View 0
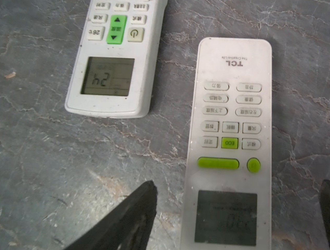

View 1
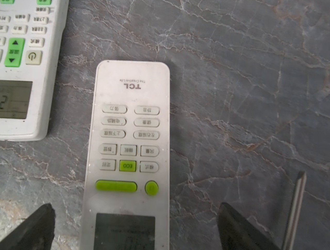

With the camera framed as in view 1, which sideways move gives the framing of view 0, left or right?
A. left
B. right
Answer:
A. left
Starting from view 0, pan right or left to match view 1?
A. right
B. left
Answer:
A. right
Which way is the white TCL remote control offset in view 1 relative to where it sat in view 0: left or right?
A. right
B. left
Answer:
B. left
